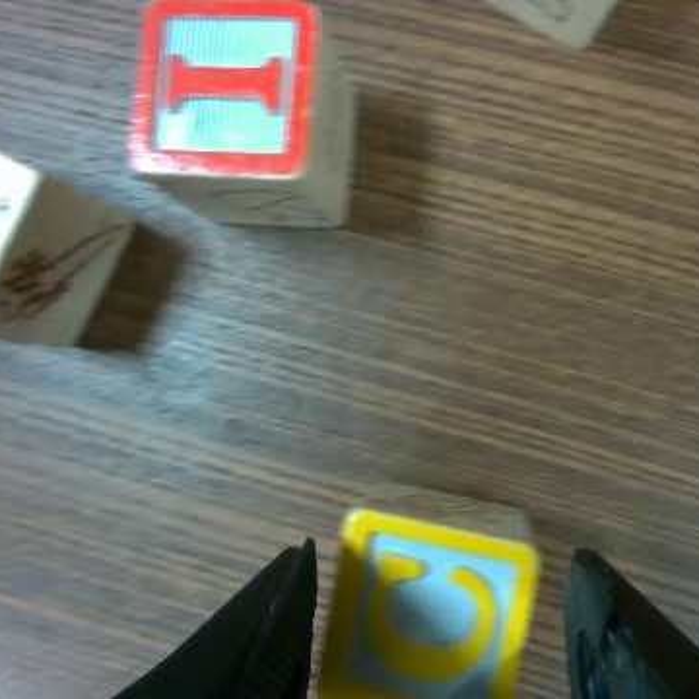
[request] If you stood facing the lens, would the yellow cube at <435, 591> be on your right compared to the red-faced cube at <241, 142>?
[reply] no
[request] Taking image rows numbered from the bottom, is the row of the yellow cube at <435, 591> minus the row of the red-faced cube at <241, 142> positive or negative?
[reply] negative
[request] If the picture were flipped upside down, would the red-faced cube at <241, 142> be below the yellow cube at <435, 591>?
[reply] yes
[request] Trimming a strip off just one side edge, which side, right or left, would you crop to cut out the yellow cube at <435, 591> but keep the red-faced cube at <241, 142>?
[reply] right
